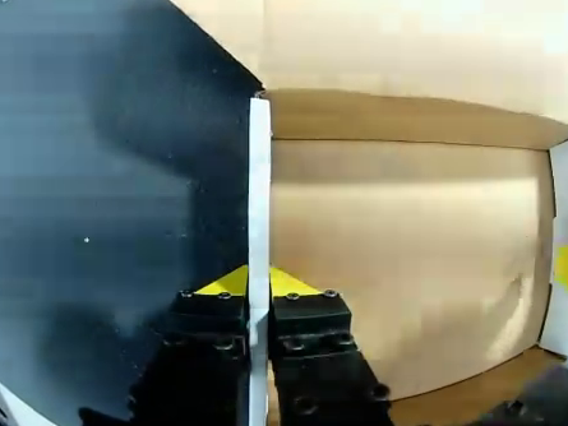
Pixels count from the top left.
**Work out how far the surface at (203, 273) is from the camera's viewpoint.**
11.0cm.

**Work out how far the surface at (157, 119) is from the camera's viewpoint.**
11.1cm.

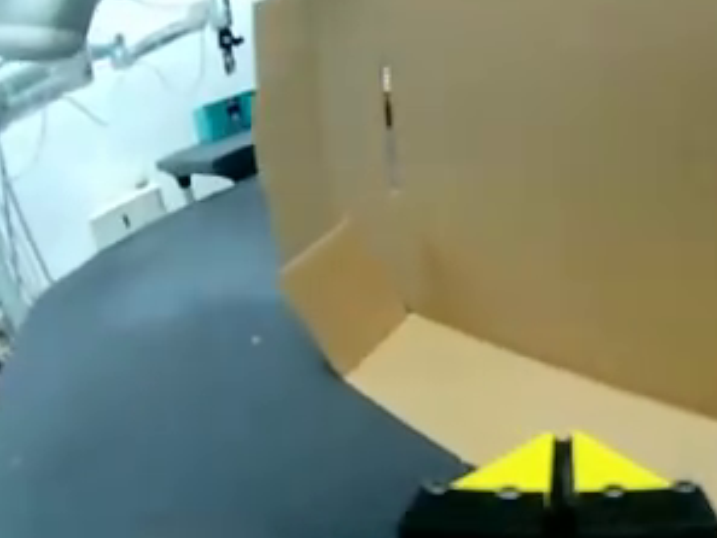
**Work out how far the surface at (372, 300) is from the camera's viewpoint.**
19.3cm.

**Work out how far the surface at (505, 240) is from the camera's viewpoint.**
14.3cm.

